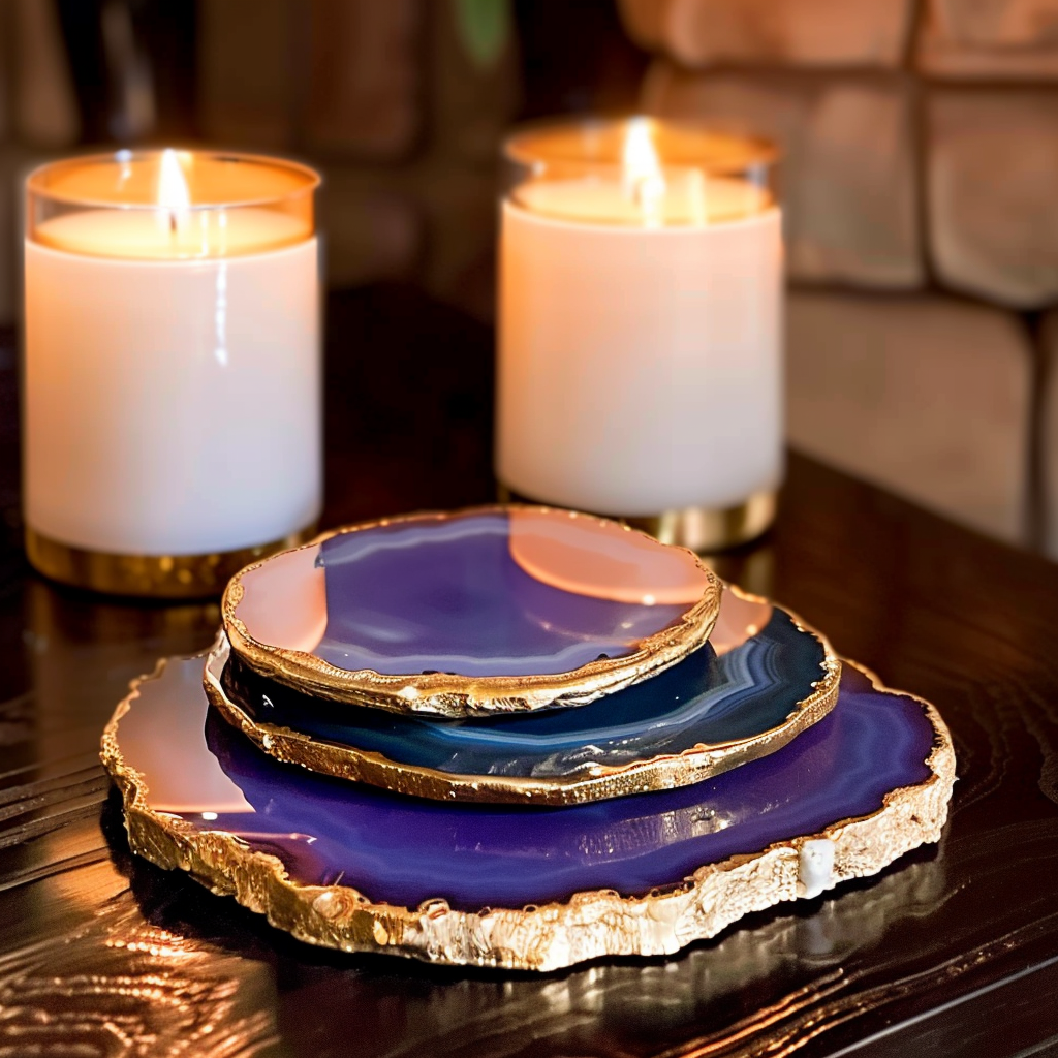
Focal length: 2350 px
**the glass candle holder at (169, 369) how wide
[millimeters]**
about 76 millimeters

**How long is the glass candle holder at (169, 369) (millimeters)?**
about 115 millimeters

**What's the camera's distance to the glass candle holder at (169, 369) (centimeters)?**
about 60.5 centimeters

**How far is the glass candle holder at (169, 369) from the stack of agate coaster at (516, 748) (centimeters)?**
about 17.9 centimeters

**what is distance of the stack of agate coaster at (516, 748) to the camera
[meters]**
about 0.476 meters

